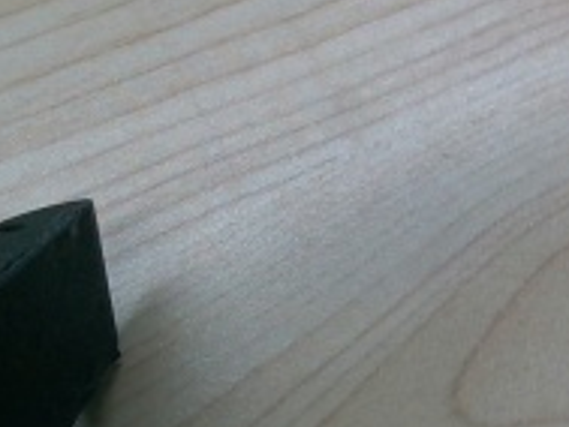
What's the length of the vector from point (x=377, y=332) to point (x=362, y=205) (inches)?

0.8 in

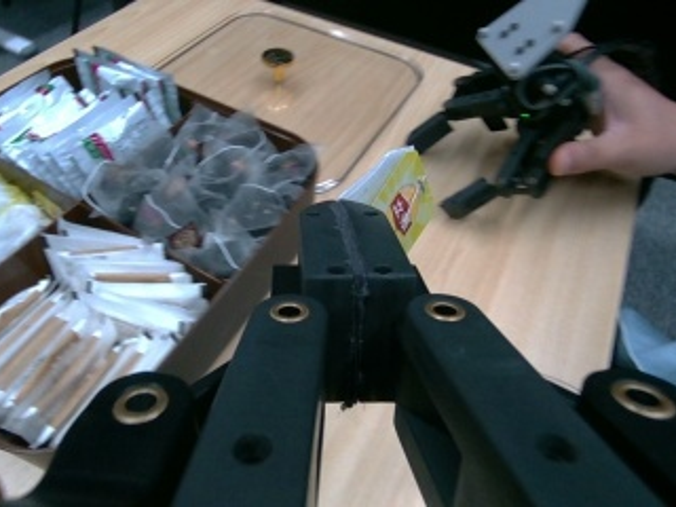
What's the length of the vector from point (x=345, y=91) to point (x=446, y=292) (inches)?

10.0 in

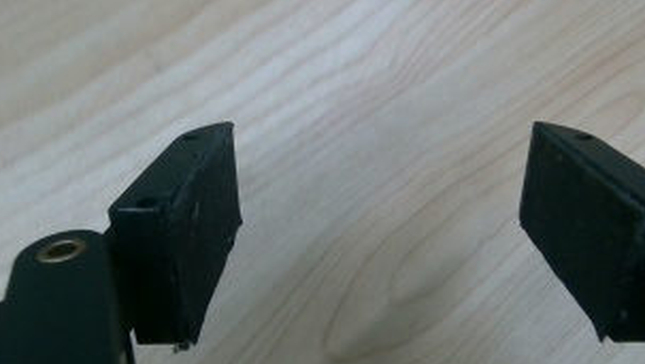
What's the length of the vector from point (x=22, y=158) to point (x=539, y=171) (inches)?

5.6 in

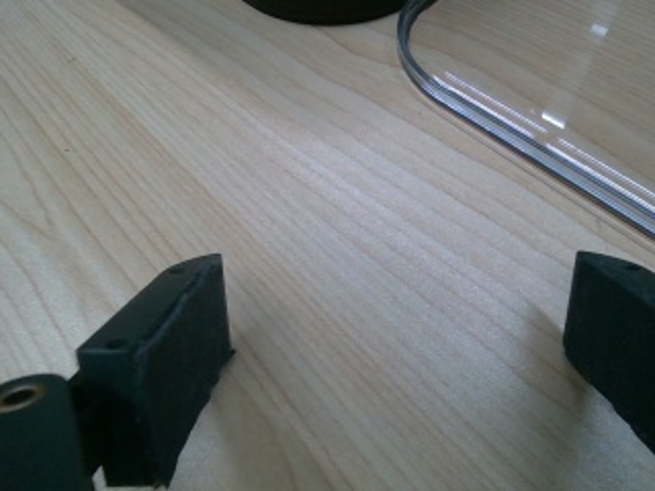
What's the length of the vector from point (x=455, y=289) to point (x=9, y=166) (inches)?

5.0 in

